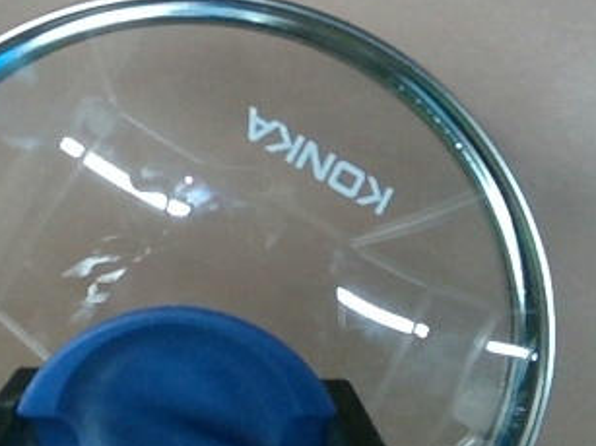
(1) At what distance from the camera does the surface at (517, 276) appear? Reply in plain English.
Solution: That's 0.193 m.
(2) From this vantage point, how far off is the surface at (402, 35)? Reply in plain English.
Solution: It's 0.289 m away.
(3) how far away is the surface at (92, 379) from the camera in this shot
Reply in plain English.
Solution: 0.139 m or so.
